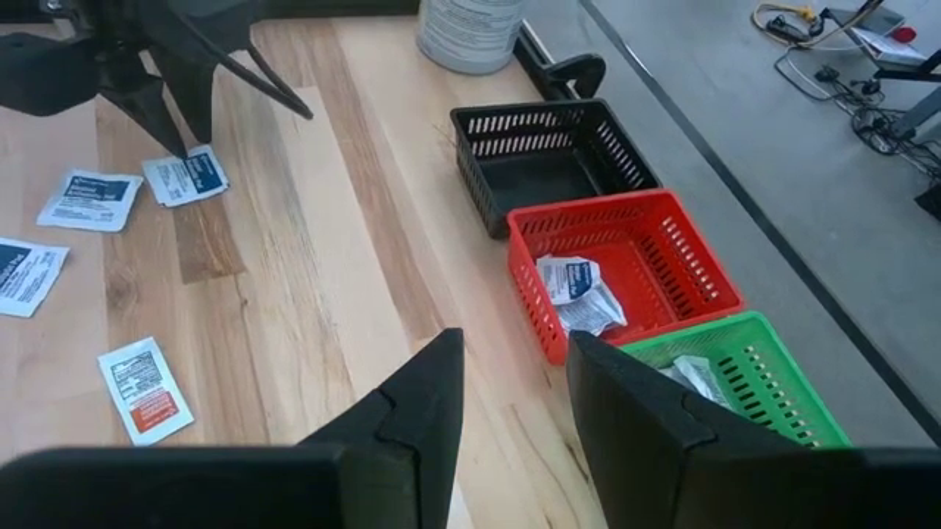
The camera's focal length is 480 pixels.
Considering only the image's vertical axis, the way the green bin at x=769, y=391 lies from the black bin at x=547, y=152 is down.
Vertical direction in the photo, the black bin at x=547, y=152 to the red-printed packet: down.
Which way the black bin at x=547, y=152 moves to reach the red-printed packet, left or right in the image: left.
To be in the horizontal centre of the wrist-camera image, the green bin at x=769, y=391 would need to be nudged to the left.
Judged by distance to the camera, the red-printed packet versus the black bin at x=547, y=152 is closer.
